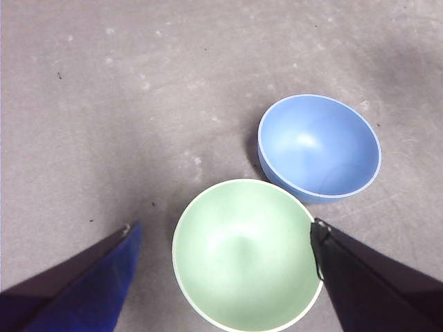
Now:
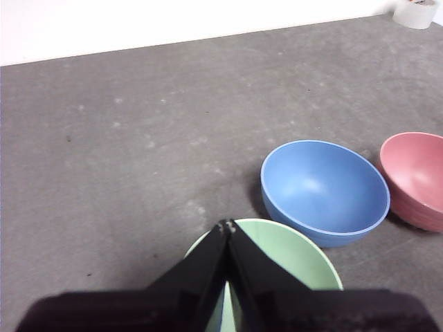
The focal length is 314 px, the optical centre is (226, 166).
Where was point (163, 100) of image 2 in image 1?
[157, 32]
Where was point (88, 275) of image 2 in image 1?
[91, 221]
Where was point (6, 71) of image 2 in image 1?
out of view
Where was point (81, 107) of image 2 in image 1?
[70, 38]
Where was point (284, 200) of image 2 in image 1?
[278, 157]
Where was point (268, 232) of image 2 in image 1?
[262, 191]
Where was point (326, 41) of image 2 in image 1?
out of view
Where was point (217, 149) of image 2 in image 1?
[215, 94]
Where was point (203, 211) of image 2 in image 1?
[199, 161]
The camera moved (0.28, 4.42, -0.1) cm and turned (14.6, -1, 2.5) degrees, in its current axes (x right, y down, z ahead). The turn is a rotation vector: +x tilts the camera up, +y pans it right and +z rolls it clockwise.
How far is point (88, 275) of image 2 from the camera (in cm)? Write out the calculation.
In image 1: (91, 221)
Lens distortion: small
Corrected for the turn = (91, 221) rotated by (-14.6, 1, -2.5) degrees = (91, 315)
Parallax in y = 315 − 275 = 40 px
Pixels from centre = 315 − 166 = 149 px
Depth = (focal length × move down − pixels from centre × move ahead) ÷ parallax = (314 × 4.42 − 149 × (-0.1)) ÷ 40 = (1387.88 − (-14.9)) ÷ 40 = 1402.78 ÷ 40 = 35.1 cm
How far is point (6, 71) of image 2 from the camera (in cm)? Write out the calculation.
In image 1: out of view, so can't triangulate
Depth by eye ≈ 65.0 cm
